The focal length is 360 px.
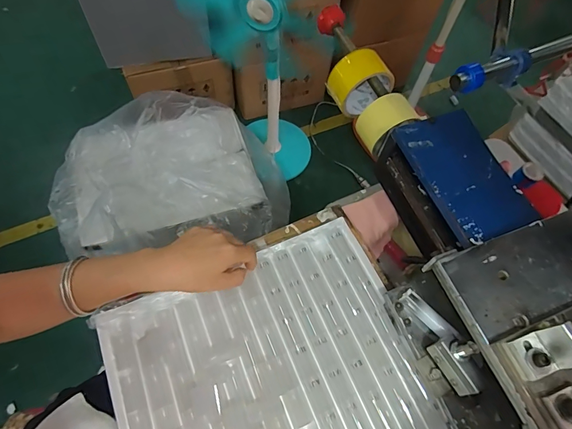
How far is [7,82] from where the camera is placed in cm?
169.4

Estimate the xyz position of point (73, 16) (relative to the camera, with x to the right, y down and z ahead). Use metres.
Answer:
(-1.006, -0.935, 1.714)

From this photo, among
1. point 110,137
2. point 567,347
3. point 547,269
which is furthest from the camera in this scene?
point 110,137

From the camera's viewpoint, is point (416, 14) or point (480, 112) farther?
point (480, 112)

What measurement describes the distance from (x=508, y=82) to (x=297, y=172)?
994mm

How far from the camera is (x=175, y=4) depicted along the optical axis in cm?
107.3

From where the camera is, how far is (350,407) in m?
0.399

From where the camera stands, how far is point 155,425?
0.383 meters

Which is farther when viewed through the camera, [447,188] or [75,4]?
[75,4]

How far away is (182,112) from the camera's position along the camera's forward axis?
3.007 feet

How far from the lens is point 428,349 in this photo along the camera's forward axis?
15.47 inches

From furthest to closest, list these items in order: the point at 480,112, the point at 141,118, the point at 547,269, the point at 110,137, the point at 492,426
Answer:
1. the point at 480,112
2. the point at 141,118
3. the point at 110,137
4. the point at 492,426
5. the point at 547,269

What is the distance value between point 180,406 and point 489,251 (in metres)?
0.355

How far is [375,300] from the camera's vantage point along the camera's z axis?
1.486ft

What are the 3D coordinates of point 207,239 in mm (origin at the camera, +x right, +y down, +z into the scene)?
(-87, 28, 402)

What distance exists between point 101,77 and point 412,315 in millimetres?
1594

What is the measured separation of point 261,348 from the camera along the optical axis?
424mm

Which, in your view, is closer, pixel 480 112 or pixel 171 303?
pixel 171 303

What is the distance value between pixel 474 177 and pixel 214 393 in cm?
37.6

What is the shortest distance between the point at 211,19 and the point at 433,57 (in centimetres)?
67.6

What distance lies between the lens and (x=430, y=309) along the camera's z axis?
419 millimetres

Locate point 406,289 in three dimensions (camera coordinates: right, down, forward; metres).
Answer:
(0.143, 0.089, 0.431)

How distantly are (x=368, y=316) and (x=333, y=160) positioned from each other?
3.164 feet
